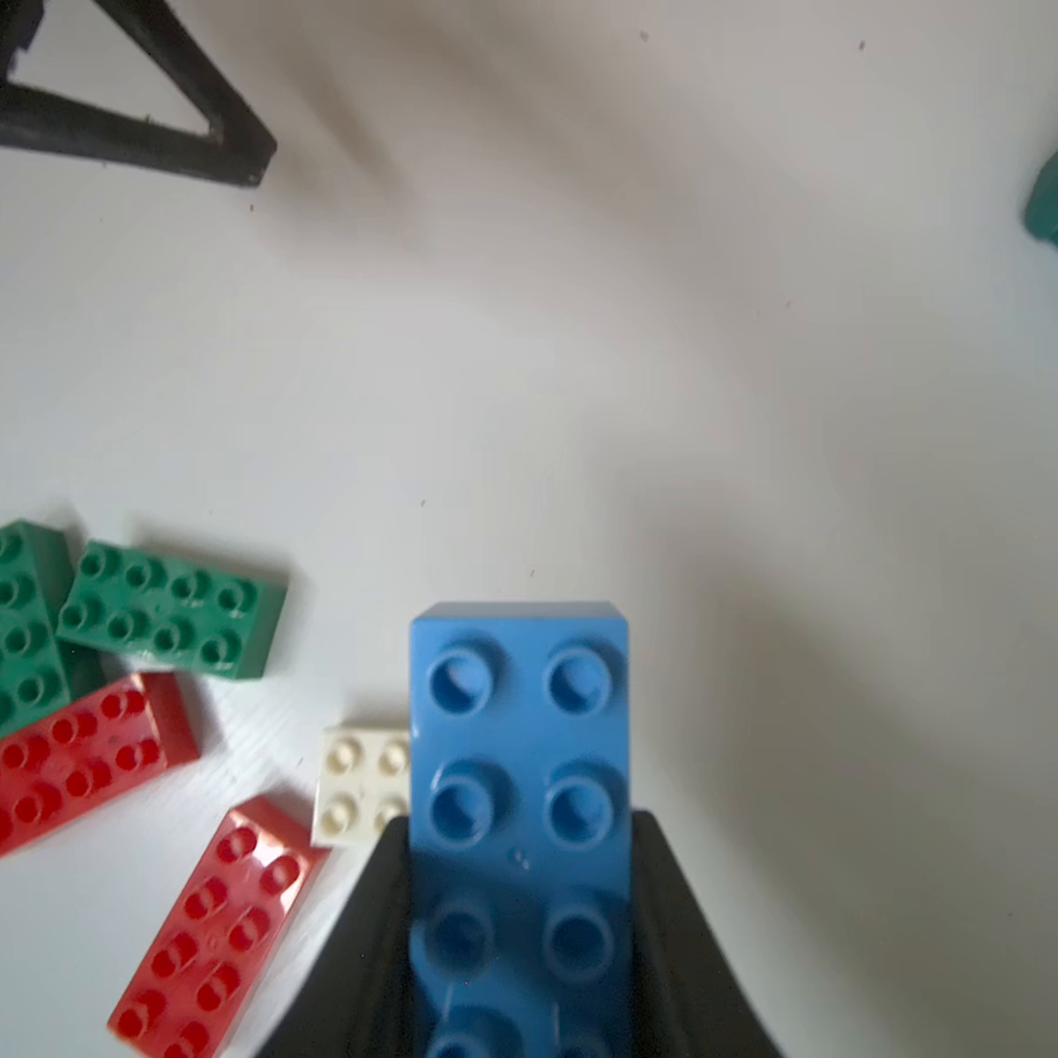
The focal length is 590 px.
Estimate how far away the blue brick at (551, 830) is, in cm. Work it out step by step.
True span ≈ 3.0 cm
Endpoints: (410, 830), (630, 830)
Span in pixels = 630 - 410 = 220 px
Distance from the camera = focal length · true span / span in pixels = 590 · 3.0 / 220 = 8.0 cm
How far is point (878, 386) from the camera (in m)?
0.229
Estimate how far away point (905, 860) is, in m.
0.194
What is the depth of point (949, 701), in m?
0.204
